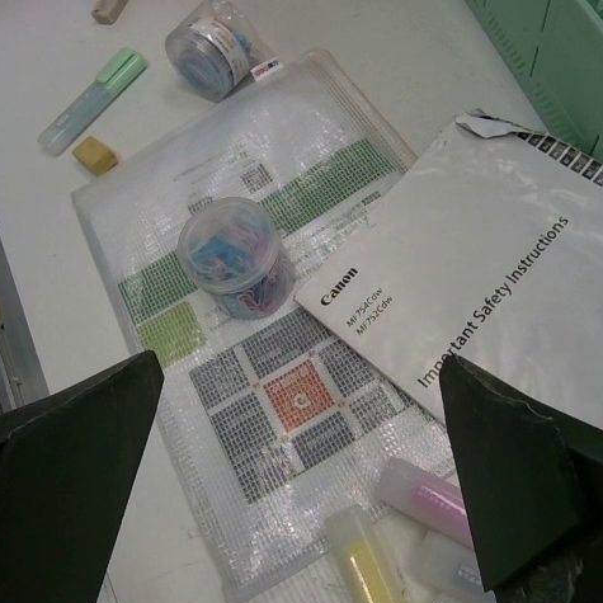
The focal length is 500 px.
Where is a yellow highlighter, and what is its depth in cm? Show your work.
Location: (364, 564)
Endpoints: (341, 573), (385, 554)
Span in pixels = sqrt((385 - 341)^2 + (573 - 554)^2) = 48 px
Actual span ≈ 2.5 cm
Depth = focal length * actual span / span in pixels = 500 * 2.5 / 48 = 26.0 cm
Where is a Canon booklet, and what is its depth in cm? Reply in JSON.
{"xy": [510, 292], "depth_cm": 28.6}
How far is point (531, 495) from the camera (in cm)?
8.9
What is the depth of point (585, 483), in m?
0.071
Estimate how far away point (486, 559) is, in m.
0.112
